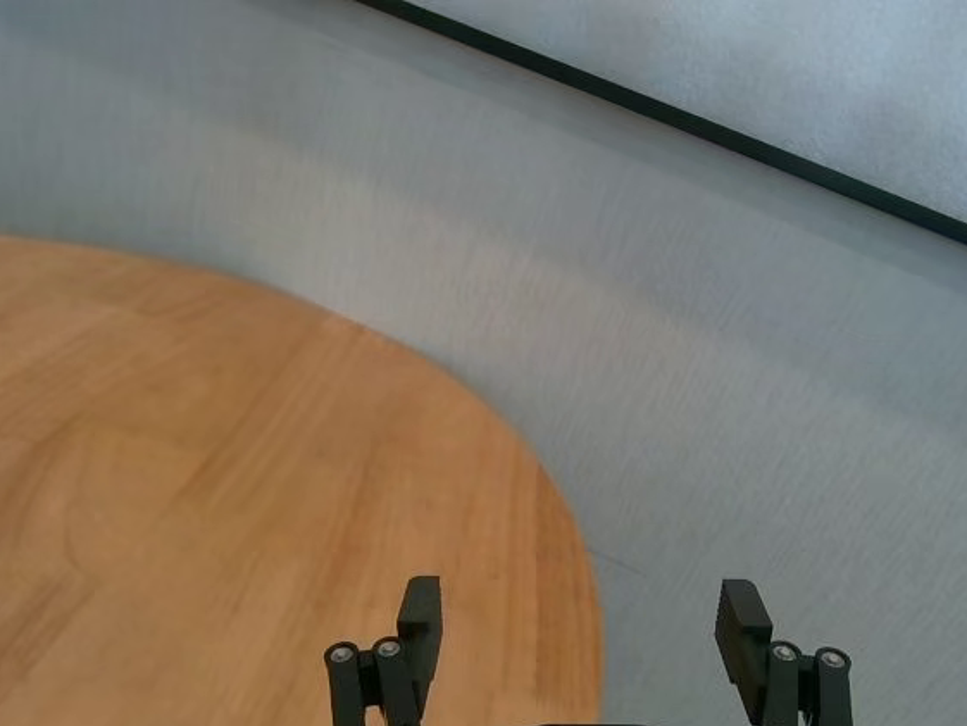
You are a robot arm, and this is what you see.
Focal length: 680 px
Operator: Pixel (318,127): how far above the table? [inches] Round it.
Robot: Approximately 6 in.
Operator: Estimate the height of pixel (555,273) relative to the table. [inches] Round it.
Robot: Approximately 4 in.
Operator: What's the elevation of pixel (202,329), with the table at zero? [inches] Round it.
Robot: Approximately 0 in.
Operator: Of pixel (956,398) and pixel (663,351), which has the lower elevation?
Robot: Pixel (663,351).
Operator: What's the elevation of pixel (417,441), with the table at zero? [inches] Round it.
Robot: Approximately 0 in.
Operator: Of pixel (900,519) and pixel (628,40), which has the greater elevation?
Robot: Pixel (628,40).
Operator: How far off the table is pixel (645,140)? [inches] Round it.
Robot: Approximately 9 in.
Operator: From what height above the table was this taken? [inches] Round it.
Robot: Approximately 10 in.
